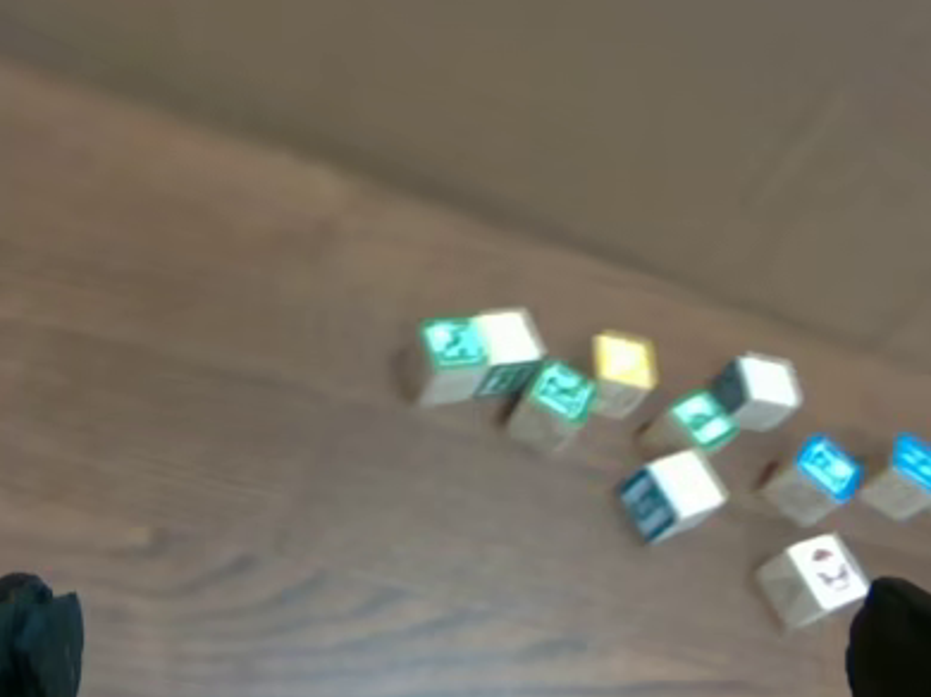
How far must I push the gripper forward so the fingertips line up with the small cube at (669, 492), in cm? 22.7 centimetres forward.
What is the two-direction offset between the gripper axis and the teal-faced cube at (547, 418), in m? Move the gripper 0.054 metres to the right and 0.125 metres down.
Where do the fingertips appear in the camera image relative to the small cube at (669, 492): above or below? In the camera image, the fingertips are below the small cube at (669, 492).
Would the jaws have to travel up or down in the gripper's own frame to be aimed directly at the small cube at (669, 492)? For pointing at the small cube at (669, 492), the required vertical shift in the gripper frame is down.
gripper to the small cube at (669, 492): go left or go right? Right for the small cube at (669, 492).
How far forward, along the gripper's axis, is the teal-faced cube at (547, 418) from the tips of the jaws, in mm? 255 millimetres forward.
